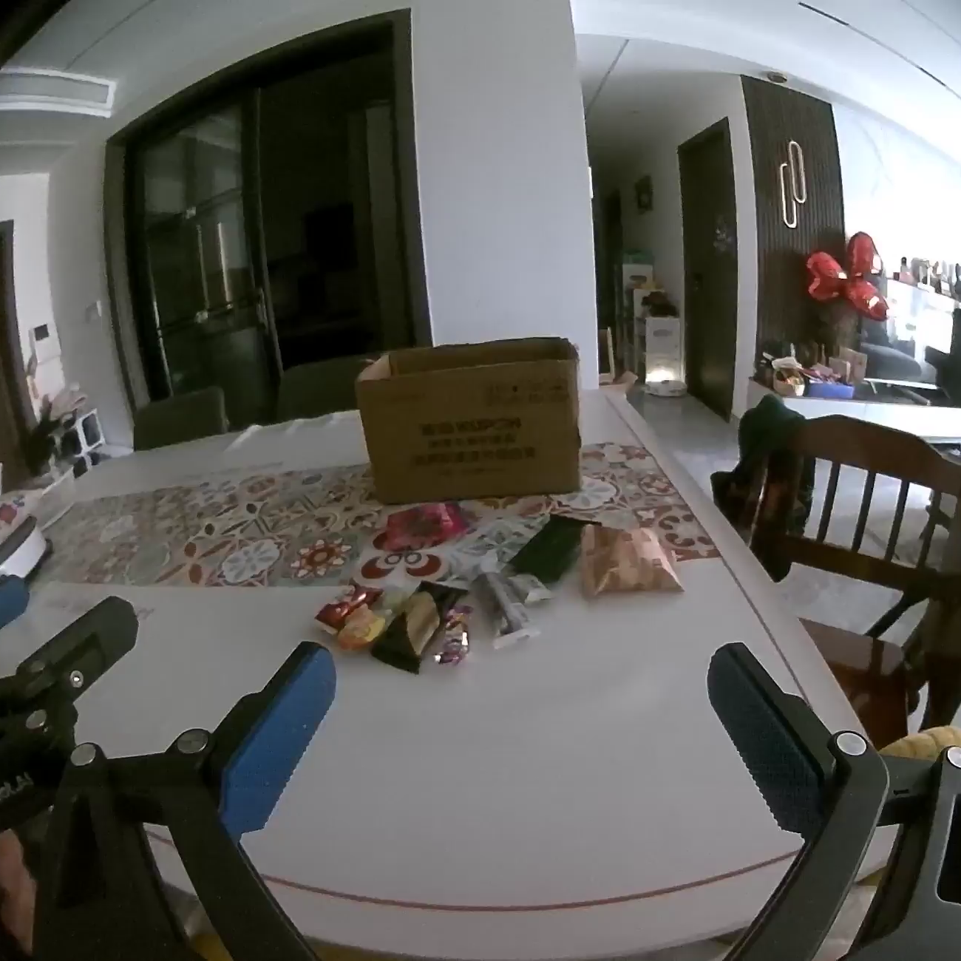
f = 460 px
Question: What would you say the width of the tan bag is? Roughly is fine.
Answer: 0.05 m.

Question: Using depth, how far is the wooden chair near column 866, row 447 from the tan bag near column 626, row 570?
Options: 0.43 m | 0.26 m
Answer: 0.43 m

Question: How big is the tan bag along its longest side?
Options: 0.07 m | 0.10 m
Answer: 0.07 m

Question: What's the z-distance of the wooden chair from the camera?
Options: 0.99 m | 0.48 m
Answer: 0.48 m

